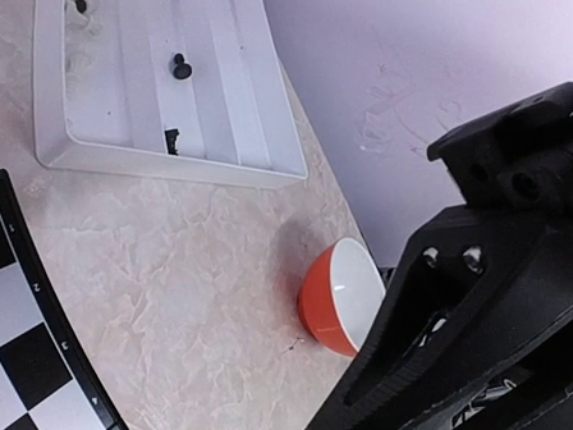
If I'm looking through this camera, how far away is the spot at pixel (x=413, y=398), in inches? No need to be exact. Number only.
4

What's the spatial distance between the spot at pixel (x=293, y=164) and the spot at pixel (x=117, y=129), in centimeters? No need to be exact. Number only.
20

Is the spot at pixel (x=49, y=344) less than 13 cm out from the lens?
Nope

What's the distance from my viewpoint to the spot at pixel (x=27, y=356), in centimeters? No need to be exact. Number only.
18

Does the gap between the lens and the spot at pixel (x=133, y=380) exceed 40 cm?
Nope

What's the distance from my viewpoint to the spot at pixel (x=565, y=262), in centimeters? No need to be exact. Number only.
9

